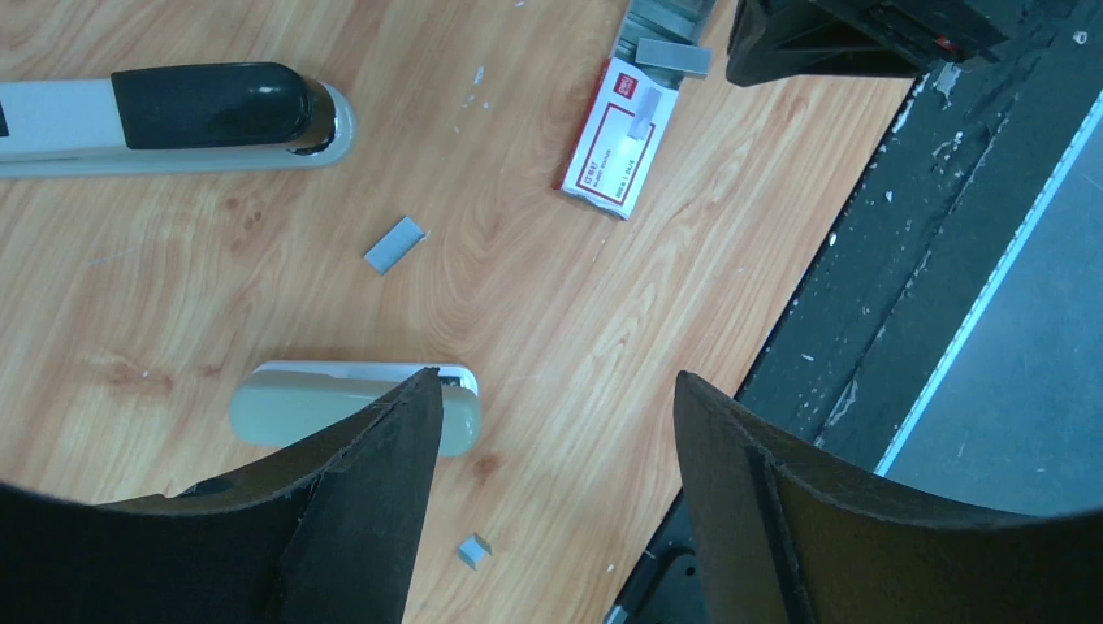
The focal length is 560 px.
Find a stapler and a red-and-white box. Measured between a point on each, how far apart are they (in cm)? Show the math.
Stapler: pixel (228, 116), depth ≈ 19.0 cm
Red-and-white box: pixel (622, 130), depth ≈ 27.1 cm
Difference across the image ≈ 14.5 cm
Depth difference = 27.1 - 19.0 = 8.1 cm
Straight-line distance = sqrt(difference across the image^2 + depth difference^2) = sqrt(14.5^2 + 8.1^2) = 16.6 cm
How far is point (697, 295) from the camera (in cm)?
31.4
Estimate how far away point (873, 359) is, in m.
0.347
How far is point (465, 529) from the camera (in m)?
0.309
